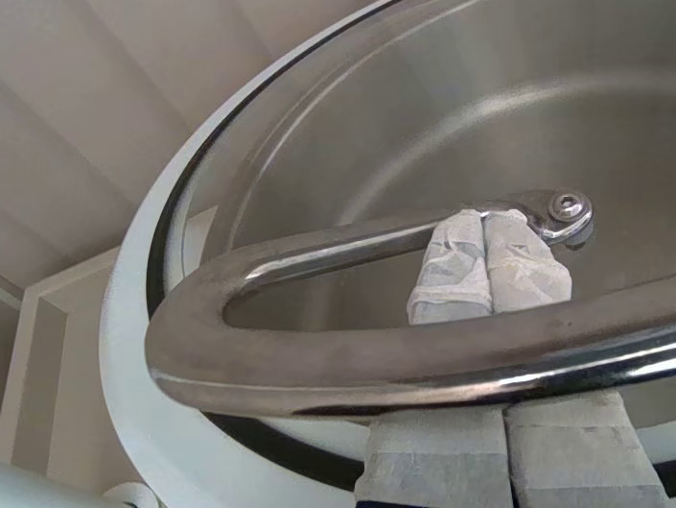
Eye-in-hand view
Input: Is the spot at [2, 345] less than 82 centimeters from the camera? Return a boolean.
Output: true
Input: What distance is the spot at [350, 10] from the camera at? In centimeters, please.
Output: That's 42.7 centimeters.
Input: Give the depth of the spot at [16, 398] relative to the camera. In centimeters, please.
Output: Estimated at 46.4 centimeters.
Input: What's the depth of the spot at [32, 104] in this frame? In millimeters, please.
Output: Roughly 456 millimeters from the viewpoint.
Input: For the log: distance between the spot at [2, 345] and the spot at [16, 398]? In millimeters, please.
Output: Straight line: 84 millimeters.
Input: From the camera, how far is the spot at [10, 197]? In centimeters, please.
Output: About 50.4 centimeters.
